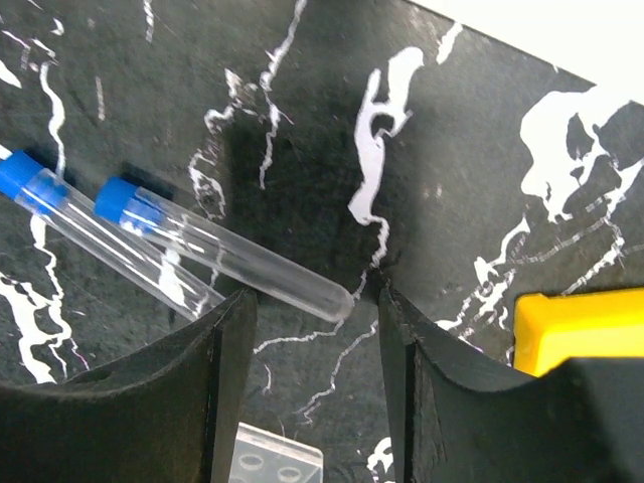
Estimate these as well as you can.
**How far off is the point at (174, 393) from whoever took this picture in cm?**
7.3 centimetres.

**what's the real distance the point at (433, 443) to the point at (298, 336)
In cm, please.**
10.1 centimetres.

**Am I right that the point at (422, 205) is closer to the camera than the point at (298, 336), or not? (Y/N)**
Y.

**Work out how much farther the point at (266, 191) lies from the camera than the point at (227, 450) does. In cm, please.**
2.5 centimetres.

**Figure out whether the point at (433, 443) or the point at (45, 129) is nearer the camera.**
The point at (433, 443).

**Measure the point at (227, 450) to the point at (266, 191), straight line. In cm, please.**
7.2 centimetres.

